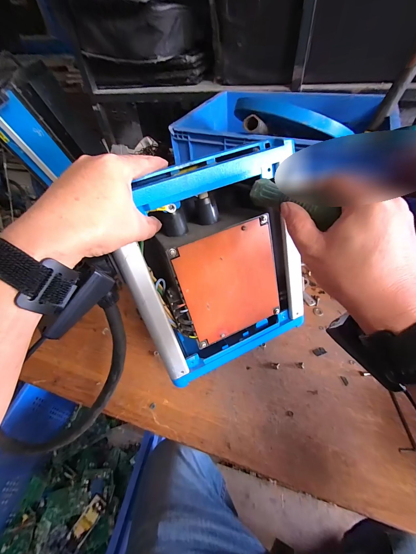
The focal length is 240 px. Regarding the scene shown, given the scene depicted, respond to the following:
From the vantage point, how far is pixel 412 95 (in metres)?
0.647

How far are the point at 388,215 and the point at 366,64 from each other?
0.775 metres

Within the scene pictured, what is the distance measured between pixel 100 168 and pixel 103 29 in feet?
2.991

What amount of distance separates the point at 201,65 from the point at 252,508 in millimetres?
1424

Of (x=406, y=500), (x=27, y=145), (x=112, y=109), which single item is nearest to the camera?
(x=406, y=500)

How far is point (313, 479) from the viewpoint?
0.303 m

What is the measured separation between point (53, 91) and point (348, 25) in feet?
3.743

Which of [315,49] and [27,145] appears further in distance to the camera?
[27,145]

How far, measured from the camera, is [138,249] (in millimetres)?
243

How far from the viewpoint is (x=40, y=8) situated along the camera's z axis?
162.9cm

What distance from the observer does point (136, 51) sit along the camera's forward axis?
0.729 m

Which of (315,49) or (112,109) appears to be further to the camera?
(112,109)

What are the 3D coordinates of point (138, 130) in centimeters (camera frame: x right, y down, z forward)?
(-40.6, -85.4, 141.7)

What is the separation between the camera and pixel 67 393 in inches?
15.41

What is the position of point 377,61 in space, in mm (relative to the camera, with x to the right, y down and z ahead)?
(444, -566, 636)

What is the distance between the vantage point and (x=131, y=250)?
0.239 metres

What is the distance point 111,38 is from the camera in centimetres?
76.2

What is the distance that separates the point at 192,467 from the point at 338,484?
0.305m

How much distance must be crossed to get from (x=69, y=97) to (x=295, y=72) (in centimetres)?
101.9

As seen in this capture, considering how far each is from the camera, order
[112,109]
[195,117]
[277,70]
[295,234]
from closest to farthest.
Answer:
[295,234] < [195,117] < [277,70] < [112,109]

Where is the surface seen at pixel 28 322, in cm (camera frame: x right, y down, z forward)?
(-12.2, 3.1, 16.4)

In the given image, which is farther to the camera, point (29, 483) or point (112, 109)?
point (112, 109)

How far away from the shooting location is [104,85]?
0.873m
